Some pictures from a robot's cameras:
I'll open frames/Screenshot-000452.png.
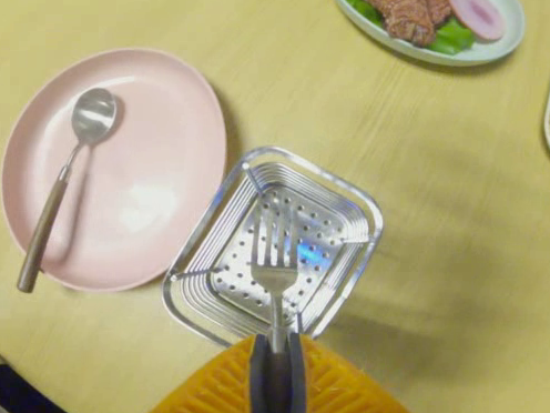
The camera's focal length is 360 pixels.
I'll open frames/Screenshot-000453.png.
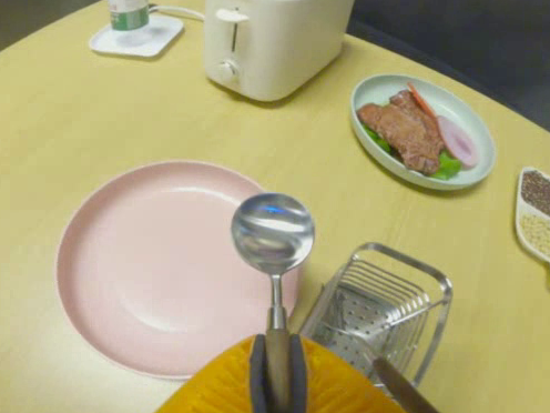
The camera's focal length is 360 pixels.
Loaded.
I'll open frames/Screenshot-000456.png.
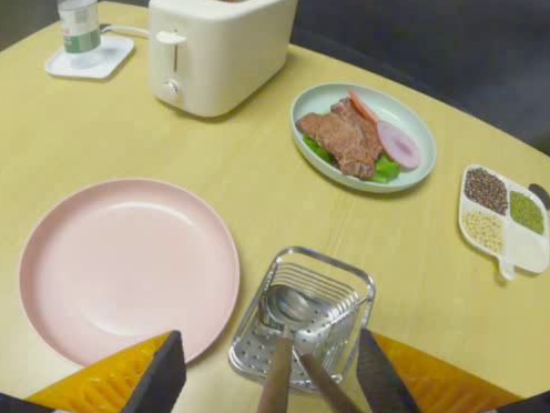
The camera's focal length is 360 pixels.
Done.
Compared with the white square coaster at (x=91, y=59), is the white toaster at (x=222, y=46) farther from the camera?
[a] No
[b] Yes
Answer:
a
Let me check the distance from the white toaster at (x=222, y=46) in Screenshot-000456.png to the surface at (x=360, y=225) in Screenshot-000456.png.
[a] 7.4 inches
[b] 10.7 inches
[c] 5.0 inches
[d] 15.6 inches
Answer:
b
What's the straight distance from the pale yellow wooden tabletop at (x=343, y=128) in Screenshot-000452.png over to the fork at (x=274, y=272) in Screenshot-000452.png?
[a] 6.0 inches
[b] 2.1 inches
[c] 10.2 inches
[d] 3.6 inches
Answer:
a
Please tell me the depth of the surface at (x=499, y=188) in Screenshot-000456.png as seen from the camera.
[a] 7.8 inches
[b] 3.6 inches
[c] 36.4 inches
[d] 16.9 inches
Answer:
d
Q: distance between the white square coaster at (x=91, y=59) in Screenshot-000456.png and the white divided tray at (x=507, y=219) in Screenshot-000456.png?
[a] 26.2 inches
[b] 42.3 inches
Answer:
a
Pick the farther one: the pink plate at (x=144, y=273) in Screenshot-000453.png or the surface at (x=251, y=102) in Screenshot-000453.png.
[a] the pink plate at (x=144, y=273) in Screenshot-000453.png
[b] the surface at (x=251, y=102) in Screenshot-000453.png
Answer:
b
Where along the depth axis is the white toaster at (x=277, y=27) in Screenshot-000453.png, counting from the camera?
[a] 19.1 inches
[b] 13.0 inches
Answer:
b
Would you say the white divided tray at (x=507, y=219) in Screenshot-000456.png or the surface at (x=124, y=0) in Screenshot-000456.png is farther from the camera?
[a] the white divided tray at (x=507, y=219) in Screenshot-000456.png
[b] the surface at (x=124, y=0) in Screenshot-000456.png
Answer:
b
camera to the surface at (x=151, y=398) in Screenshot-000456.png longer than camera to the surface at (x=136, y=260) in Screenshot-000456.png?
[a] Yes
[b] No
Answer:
b
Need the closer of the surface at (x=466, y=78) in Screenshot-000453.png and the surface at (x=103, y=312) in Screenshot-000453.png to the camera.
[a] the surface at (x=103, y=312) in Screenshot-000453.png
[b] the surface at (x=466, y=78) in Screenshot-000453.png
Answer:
a
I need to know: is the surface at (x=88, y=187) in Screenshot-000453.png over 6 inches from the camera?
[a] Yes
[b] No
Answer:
a
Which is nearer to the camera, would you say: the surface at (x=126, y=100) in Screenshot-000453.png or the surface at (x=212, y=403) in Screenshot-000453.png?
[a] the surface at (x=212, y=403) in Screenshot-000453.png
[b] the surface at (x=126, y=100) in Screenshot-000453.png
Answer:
a
